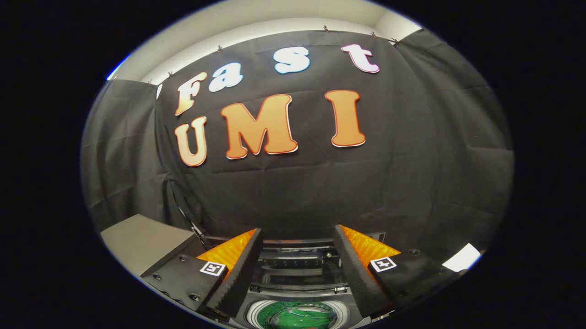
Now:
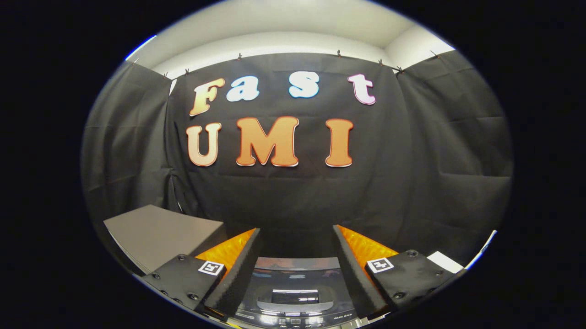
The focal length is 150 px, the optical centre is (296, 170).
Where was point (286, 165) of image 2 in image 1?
[284, 152]
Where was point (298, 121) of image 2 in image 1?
[291, 97]
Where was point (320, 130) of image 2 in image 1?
[319, 106]
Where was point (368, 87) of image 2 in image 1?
[367, 55]
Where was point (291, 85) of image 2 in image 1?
[277, 62]
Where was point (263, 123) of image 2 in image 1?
[250, 106]
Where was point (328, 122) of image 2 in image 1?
[327, 95]
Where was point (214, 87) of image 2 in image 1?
[196, 82]
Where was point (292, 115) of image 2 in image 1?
[282, 93]
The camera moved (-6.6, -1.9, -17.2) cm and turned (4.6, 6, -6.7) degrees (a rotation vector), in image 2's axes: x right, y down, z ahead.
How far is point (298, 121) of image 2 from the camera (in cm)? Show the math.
Same point in image 1: (291, 97)
Lens distortion: too large to triangulate
Depth by eye: about 86.0 cm
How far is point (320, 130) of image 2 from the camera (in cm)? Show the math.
Same point in image 1: (319, 106)
Lens distortion: too large to triangulate
Depth by eye: about 86.6 cm
